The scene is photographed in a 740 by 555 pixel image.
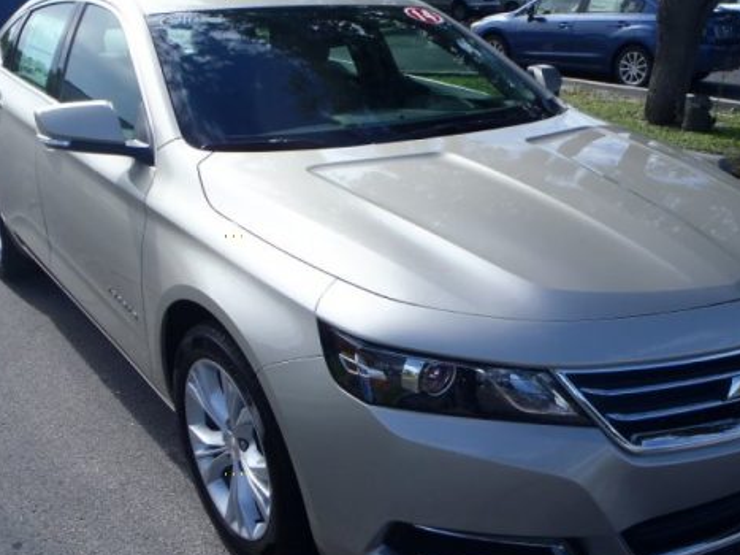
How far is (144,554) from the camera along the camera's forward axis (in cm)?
313

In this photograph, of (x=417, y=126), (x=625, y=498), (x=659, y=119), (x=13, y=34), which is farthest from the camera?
(x=659, y=119)

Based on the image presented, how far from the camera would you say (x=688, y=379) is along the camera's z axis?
2.32 metres

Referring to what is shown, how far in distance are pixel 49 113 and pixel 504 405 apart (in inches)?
80.0

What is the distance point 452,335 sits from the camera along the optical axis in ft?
7.57

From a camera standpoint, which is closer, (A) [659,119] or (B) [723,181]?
(B) [723,181]

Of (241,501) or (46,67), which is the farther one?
(46,67)

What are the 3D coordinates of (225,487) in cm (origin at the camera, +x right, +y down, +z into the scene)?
(-47, 68, 306)

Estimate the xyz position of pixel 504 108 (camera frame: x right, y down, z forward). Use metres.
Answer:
(0.56, -0.71, 3.95)

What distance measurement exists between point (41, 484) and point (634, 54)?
12.1 m

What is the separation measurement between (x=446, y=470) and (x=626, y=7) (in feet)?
43.5

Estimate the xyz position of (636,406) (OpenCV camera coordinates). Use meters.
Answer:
(0.65, 0.32, 2.28)

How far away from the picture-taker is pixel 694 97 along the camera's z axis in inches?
375

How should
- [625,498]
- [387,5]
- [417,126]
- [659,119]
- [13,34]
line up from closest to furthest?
[625,498]
[417,126]
[387,5]
[13,34]
[659,119]

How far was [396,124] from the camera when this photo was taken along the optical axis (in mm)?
3614

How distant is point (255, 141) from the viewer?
11.0 feet

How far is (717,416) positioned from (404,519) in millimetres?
837

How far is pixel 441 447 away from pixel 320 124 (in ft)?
5.40

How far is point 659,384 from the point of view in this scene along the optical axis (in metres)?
2.30

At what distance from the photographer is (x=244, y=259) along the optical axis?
2704mm

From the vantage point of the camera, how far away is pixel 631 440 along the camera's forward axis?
227 centimetres

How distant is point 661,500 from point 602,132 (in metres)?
1.93

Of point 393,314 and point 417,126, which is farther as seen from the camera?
point 417,126
